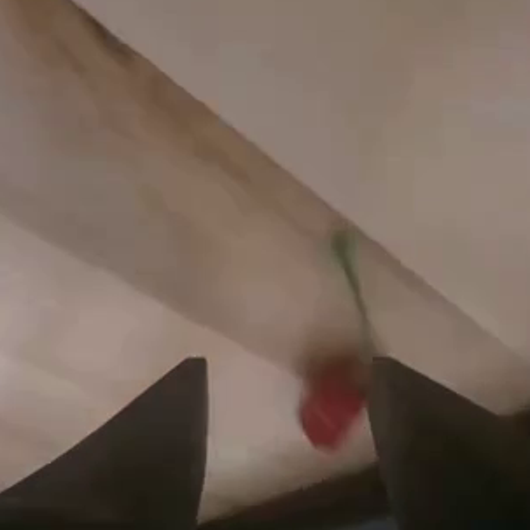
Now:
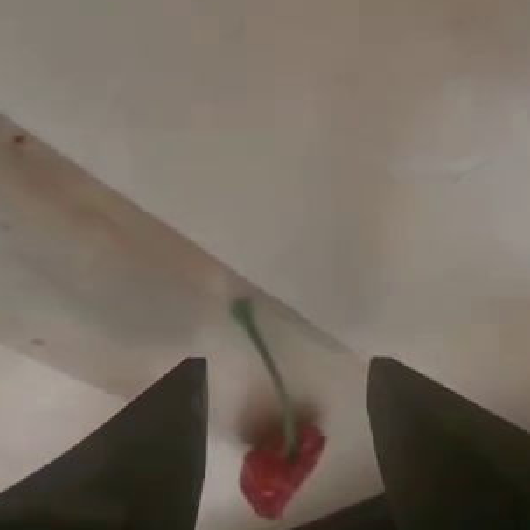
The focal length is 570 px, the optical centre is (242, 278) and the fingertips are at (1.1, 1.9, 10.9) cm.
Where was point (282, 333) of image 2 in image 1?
[374, 271]
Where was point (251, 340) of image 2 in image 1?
[340, 275]
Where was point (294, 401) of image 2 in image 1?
[372, 337]
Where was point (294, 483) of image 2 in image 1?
[355, 419]
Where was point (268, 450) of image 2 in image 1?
[335, 381]
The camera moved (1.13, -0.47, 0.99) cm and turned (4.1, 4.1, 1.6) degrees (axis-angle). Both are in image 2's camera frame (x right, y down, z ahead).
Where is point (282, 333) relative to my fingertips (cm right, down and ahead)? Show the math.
In image 1: (374, 271)
Lens distortion: small
With the camera's turn undone = (374, 271) rotated by (-4.1, -4.1, -1.6) degrees = (332, 309)
Shift in x = 332 - 282 = 50 px
Pixels from centre = 332 - 242 = 90 px
Depth = (focal length · move right - pixels from centre · move ahead) / shift = (570 · 1.13 - 90 · 0.99) / 50 = (644.1 - 89.1) / 50 = 555 / 50 = 11.1 cm
Right of the camera = (x - centre x) · depth / focal length = (282 - 242) · 11.1 / 570 = 0.8 cm
Down from the camera = (y - centre y) · depth / focal length = (333 - 278) · 11.1 / 570 = 1.1 cm
Offset = (right, down, depth) - fingertips = (0.8, 1.1, 11.1) - (1.1, 1.9, 10.9) = (-0.3, -0.8, 0.2) cm
Between the fingers? yes
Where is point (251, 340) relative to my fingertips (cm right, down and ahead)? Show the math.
In image 1: (340, 275)
Lens distortion: small
With the camera's turn undone = (340, 275) rotated by (-4.1, -4.1, -1.6) degrees = (299, 314)
Shift in x = 299 - 251 = 48 px
Pixels from centre = 299 - 242 = 57 px
Depth = (focal length · move right - pixels from centre · move ahead) / shift = (570 · 1.13 - 57 · 0.99) / 48 = (644.1 - 56.43) / 48 = 587.67 / 48 = 12.2 cm
Right of the camera = (x - centre x) · depth / focal length = (251 - 242) · 12.2 / 570 = 0.2 cm
Down from the camera = (y - centre y) · depth / focal length = (340 - 278) · 12.2 / 570 = 1.3 cm
Offset = (right, down, depth) - fingertips = (0.2, 1.3, 12.2) - (1.1, 1.9, 10.9) = (-0.9, -0.6, 1.3) cm
Between the fingers? maybe
